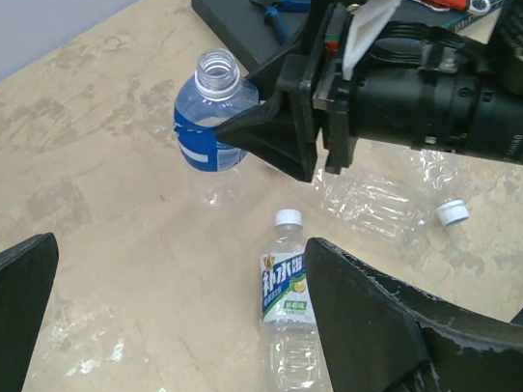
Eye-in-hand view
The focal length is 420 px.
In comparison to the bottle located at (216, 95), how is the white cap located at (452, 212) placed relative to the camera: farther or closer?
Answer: Farther.
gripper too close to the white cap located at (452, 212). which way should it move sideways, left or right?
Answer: Left.
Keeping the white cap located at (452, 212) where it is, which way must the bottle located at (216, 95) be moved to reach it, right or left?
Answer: Right.
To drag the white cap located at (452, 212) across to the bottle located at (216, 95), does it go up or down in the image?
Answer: Up.
